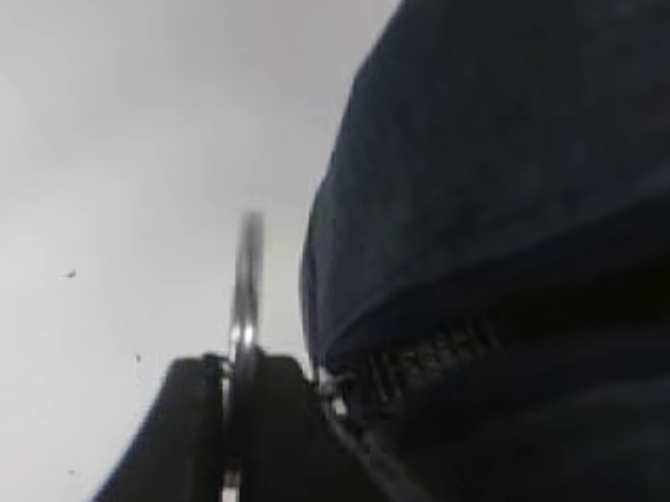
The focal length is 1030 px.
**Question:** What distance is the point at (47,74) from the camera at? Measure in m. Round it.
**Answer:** about 0.33 meters

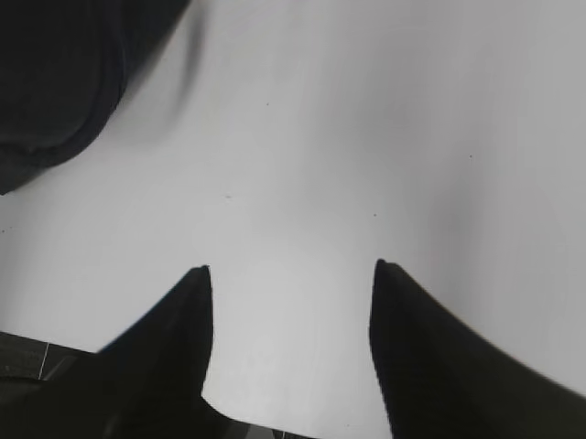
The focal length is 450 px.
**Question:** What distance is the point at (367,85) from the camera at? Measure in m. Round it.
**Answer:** about 0.36 meters

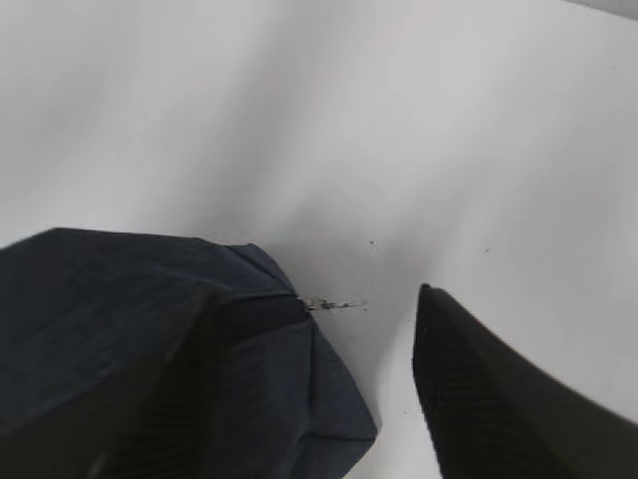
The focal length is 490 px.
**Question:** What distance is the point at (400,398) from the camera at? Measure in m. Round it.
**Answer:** about 0.26 meters

